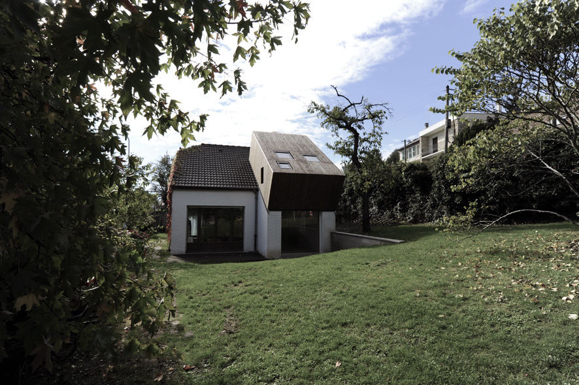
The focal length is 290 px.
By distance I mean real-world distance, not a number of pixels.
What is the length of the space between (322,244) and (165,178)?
28172 millimetres

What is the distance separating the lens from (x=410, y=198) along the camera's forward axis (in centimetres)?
1808

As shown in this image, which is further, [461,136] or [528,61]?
[461,136]

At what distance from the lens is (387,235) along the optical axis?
1417 cm

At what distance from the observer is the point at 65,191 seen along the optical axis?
1.78 metres

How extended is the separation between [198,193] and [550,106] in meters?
14.7

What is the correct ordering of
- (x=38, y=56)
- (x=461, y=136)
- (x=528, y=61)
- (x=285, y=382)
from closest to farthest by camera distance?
(x=38, y=56) < (x=285, y=382) < (x=528, y=61) < (x=461, y=136)

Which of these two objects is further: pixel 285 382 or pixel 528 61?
pixel 528 61

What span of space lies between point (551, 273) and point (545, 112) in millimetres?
3470

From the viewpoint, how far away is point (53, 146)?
2.14 meters

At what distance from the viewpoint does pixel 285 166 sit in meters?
15.2

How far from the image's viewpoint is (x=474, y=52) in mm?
6242

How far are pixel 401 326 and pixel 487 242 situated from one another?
21.8 feet

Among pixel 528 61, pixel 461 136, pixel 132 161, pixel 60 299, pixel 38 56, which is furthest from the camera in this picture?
pixel 461 136

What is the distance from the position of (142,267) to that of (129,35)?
70.0 inches

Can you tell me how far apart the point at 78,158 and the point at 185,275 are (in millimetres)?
8288

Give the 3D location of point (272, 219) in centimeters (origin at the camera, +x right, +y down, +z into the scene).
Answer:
(-91, 144, 1524)

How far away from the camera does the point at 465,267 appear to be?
7297 millimetres

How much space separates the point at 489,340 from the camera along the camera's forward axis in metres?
4.14

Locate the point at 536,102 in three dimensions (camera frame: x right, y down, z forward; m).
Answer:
(5.22, -1.91, 6.15)

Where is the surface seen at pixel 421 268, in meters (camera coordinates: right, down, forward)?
(3.50, 2.02, 7.68)

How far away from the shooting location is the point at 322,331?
4.84m

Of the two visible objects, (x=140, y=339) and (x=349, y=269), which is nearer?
(x=140, y=339)
